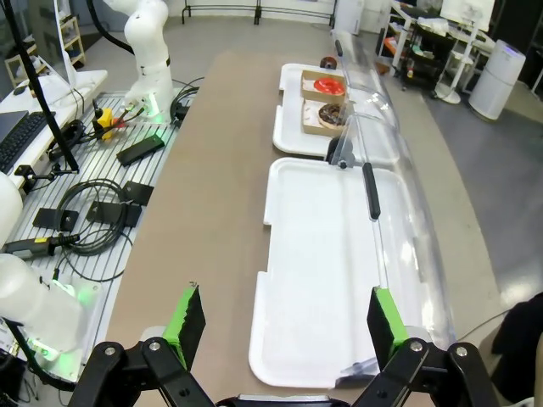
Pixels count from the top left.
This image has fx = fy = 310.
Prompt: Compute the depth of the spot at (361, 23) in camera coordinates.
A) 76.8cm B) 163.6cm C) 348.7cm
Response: C)

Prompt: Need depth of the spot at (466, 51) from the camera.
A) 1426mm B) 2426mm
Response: B)

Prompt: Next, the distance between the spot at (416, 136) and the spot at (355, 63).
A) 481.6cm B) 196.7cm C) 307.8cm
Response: B)

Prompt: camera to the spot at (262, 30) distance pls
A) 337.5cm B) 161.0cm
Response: A)

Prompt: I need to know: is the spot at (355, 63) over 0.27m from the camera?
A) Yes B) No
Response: A)

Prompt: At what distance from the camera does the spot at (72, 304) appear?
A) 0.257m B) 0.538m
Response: B)

